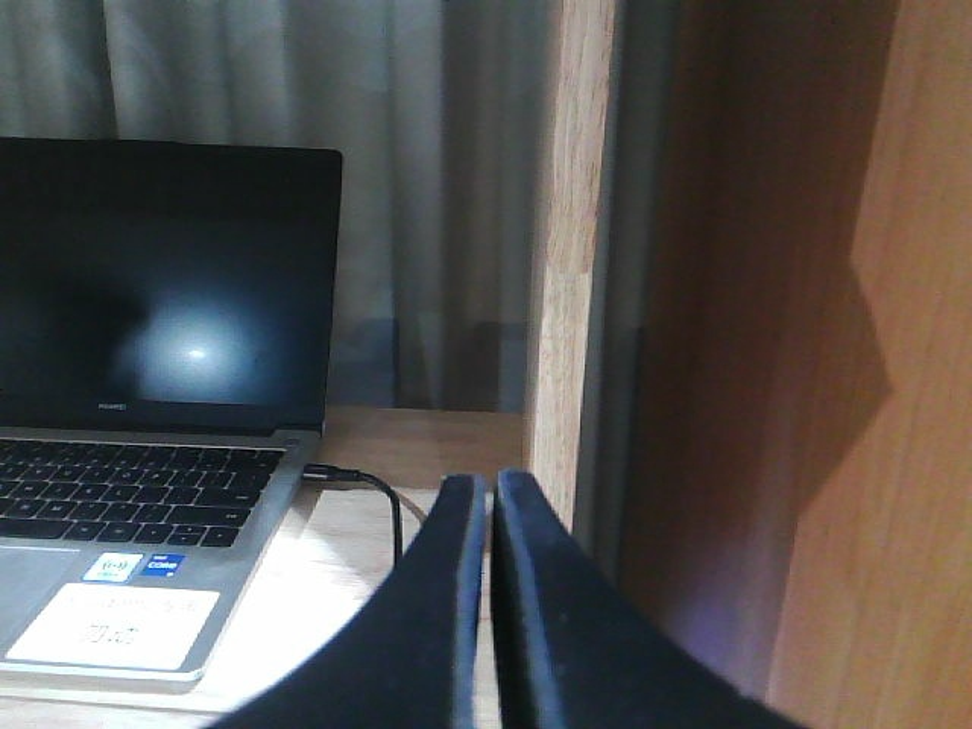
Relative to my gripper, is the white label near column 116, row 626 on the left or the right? left
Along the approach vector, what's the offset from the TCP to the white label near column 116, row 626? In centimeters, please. 18.6
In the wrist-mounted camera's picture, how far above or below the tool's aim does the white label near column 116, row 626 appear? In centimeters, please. 18.4 down
